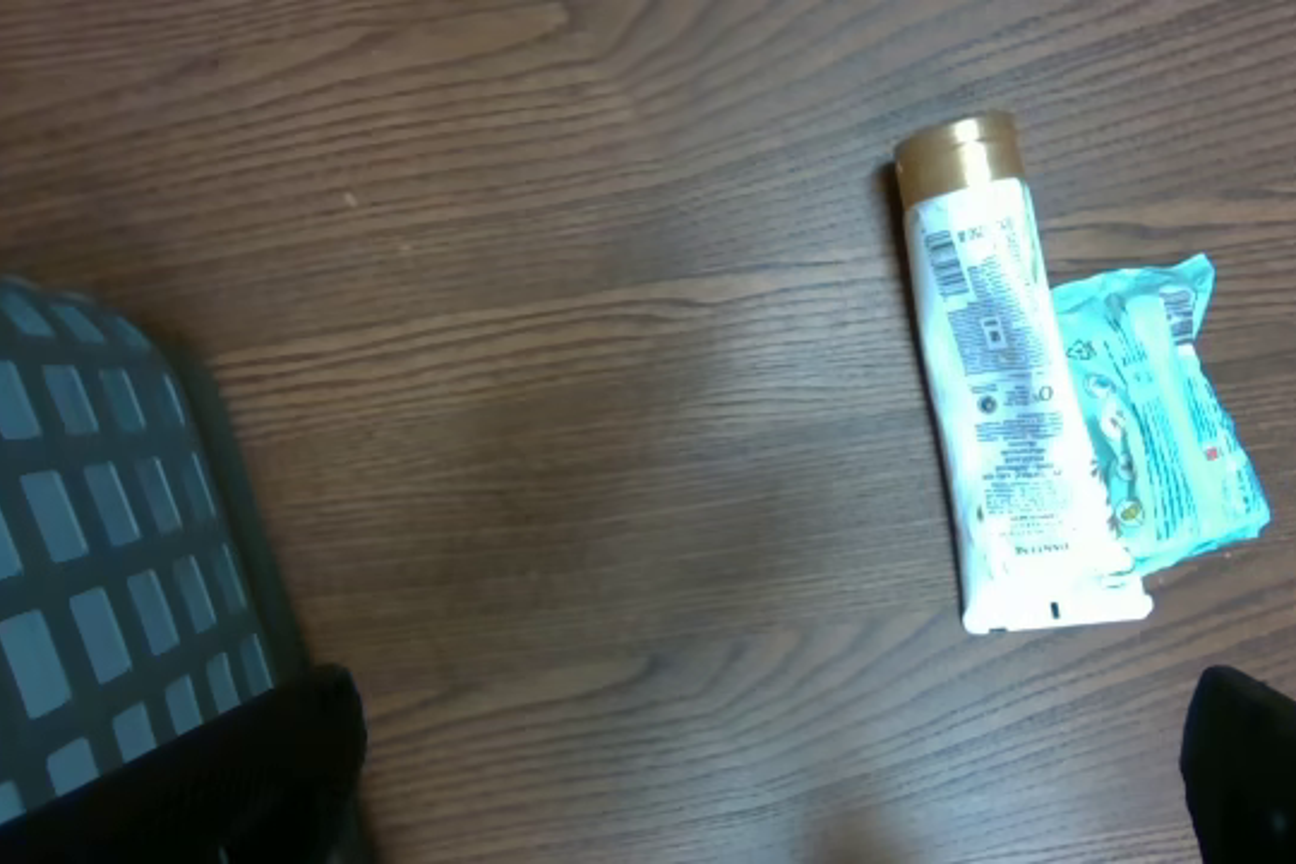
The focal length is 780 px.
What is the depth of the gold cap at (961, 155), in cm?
29.2
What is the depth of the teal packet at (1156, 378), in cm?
32.7
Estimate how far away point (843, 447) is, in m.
0.34
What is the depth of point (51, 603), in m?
0.20
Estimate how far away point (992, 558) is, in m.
0.33
